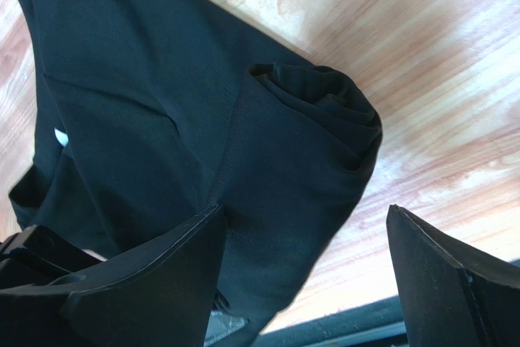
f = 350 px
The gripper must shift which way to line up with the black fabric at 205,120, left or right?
left
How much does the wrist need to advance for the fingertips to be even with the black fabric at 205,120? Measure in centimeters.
6.8
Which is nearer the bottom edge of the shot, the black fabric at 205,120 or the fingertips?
the fingertips
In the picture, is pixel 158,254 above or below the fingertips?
below
